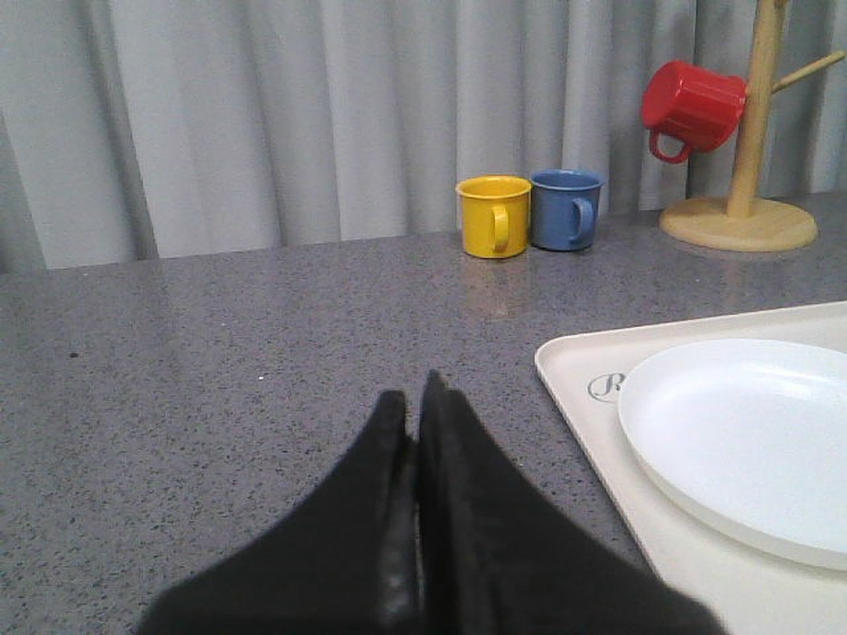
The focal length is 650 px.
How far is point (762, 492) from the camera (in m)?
0.34
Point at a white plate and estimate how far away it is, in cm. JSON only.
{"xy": [733, 423], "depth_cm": 39.0}
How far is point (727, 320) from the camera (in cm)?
49.6
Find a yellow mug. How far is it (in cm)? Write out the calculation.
Position in the image: (495, 199)
Endpoints: (462, 216), (528, 216)
Apparent size = 528 - 462 = 66 px
Actual size ≈ 6.6 cm
Distance from the camera = focal length × actual size / apparent size = 650 × 6.6 / 66 = 65.0 cm
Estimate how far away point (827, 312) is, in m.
0.50
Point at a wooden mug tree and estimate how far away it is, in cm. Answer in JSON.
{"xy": [743, 221], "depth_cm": 68.8}
